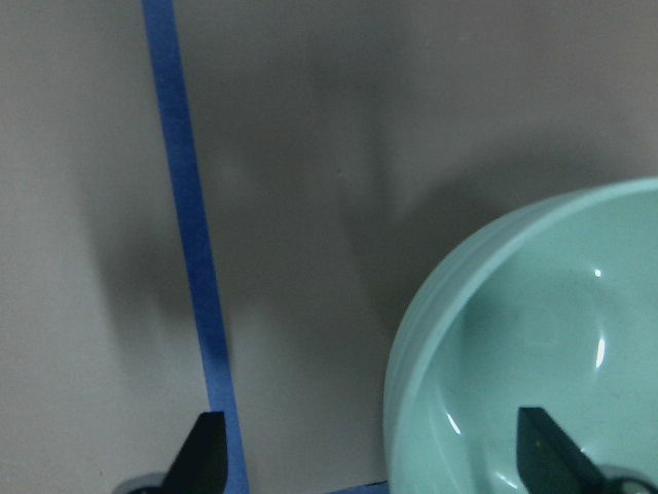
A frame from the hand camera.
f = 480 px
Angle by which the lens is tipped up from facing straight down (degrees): 14
